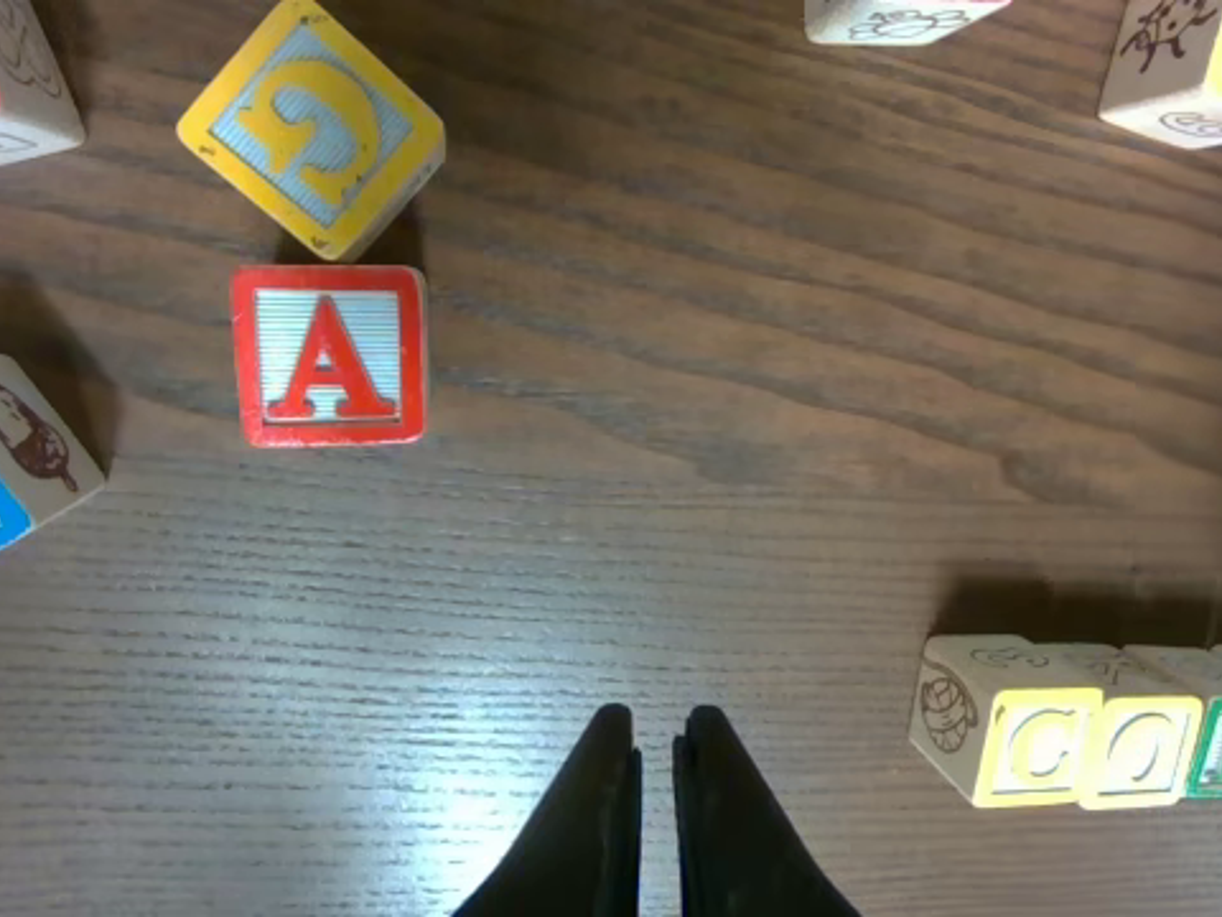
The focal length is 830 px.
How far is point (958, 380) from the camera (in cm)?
20.1
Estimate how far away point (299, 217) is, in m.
0.133
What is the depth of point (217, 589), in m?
0.171
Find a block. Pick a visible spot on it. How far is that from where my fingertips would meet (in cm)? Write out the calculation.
Where the fingertips would meet: at (644, 752), depth ~ 9.5 cm
Block: at (309, 126), depth ~ 13.1 cm
Forward = object depth - fingertip depth = 13.1 - 9.5 = 3.6 cm
Right of the fingertips ~ -5.4 cm
Down from the fingertips ~ -8.7 cm
Distance = sqrt(forward**2 + right**2 + down**2) = sqrt(3.6**2 + (-5.4)**2 + (-8.7)**2) = 10.9 cm
